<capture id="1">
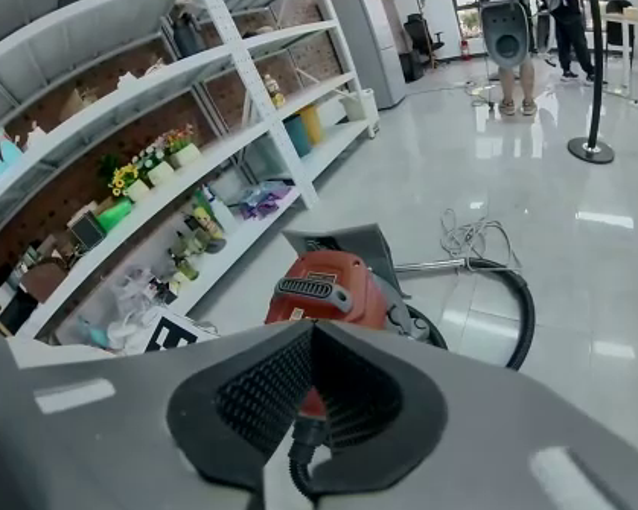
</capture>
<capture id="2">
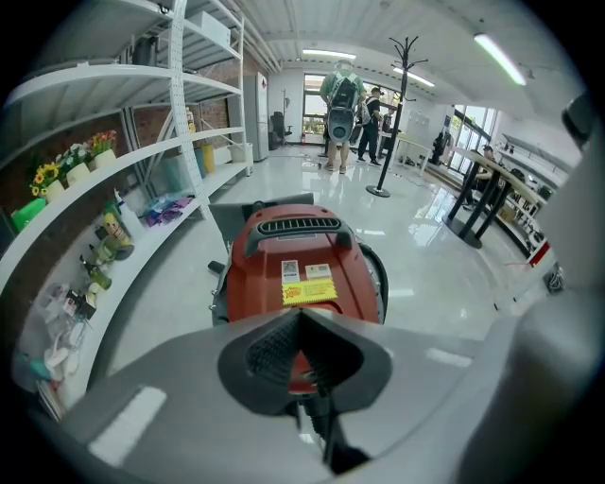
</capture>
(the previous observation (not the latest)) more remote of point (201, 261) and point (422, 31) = Point (422, 31).
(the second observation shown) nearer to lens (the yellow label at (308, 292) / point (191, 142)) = The yellow label at (308, 292).
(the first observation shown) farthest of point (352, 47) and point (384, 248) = Point (352, 47).
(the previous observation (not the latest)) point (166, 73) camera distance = 62.9 cm.
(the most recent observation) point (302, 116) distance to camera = 382.3 cm.
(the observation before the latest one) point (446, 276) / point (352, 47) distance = 254.7 cm.
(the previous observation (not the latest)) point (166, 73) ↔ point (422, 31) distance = 484.0 cm.
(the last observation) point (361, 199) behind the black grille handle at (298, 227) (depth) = 114.0 cm.
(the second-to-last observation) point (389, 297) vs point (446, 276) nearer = Point (389, 297).
